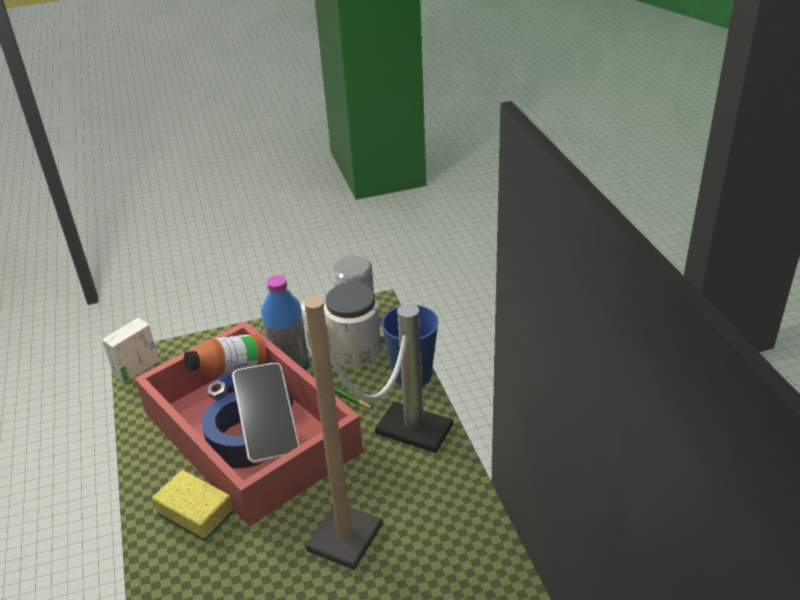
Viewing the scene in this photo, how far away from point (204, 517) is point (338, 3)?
2.022 metres

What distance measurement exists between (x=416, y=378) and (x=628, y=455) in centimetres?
33.1

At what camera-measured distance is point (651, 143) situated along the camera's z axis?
3.453m

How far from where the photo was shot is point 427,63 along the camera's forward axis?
13.750ft

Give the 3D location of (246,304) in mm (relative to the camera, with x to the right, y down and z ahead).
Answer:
(-480, 14, 2743)

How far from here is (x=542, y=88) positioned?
3.906 meters

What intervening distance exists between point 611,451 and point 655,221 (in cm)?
183.3

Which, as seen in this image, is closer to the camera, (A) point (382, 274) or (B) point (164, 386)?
(B) point (164, 386)

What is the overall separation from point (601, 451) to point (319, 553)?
1.594 ft

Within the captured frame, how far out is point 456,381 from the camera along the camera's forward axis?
241.8cm

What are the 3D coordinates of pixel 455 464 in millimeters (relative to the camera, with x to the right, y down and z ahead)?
(80, 238, 1269)

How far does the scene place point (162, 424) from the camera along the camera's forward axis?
52.26 inches

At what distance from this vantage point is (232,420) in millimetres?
1341

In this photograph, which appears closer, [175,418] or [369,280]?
[175,418]

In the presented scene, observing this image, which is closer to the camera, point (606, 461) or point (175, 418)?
point (175, 418)

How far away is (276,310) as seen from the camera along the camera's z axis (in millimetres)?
1356

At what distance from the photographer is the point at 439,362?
2.484 m
